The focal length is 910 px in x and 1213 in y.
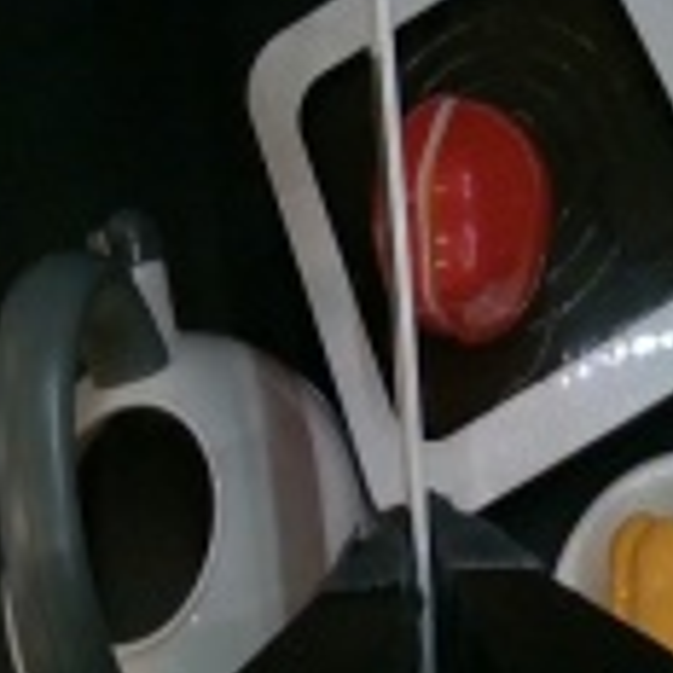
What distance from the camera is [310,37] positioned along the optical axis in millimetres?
388

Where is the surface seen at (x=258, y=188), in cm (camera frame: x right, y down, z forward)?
(-3.3, -4.7, 39.8)

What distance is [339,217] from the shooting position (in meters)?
0.362

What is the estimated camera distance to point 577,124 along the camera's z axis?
34.3 cm

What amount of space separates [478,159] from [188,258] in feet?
0.483

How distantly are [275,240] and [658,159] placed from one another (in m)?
0.153

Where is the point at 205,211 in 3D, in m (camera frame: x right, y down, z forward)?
(-0.057, -0.040, 0.405)

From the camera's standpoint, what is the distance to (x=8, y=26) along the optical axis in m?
0.479

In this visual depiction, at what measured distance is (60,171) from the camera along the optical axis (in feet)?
1.436

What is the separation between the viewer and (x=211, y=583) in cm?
27.3

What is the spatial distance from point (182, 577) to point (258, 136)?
15.2 centimetres

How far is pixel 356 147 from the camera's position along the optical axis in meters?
0.369

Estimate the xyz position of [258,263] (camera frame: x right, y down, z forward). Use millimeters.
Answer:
(-32, -22, 386)

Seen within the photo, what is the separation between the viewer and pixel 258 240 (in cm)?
39.0

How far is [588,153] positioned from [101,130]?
22.8 cm

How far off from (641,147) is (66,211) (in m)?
0.254

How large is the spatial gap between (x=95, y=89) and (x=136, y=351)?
0.186 meters

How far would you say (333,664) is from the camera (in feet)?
0.306
